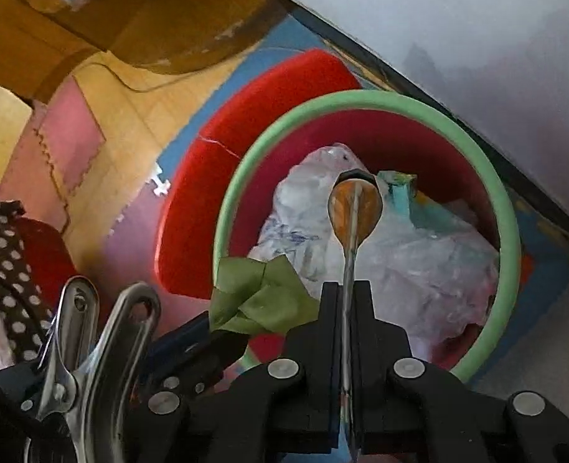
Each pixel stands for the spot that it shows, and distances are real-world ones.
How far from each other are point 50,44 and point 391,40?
1.14 meters

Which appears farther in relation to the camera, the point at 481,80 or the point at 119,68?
the point at 119,68

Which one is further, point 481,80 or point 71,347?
point 481,80

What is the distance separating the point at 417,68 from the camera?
21.75 inches

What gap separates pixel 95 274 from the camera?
111.1 cm

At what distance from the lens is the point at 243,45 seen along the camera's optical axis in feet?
2.92

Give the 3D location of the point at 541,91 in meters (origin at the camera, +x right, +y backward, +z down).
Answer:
(0.256, -0.306, -0.139)

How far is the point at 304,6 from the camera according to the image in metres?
0.72

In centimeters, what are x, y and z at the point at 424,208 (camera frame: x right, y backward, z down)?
(11.3, -29.6, -1.8)

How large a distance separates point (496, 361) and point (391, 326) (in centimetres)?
69.7

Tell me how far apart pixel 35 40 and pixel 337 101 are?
1.21m

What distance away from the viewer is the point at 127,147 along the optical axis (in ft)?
3.54

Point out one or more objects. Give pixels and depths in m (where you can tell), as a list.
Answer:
- flattened plastic bottle (355, 206): 0.139 m
- dark cloth (3, 256)

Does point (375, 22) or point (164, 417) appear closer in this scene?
point (164, 417)

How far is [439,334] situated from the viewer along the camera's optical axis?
0.919 ft

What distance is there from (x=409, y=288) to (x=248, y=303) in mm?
157

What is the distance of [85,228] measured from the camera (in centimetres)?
114.3

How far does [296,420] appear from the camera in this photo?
0.244 feet
